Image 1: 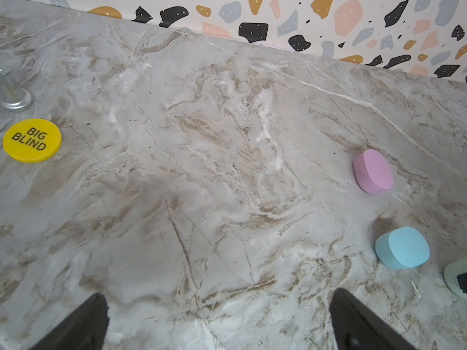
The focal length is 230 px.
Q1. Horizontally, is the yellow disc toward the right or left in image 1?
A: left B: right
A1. A: left

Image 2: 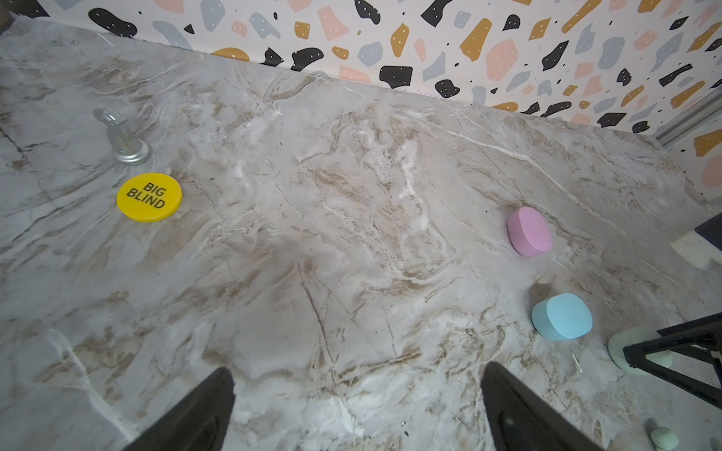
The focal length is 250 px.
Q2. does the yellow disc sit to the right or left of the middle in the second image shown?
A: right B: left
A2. B: left

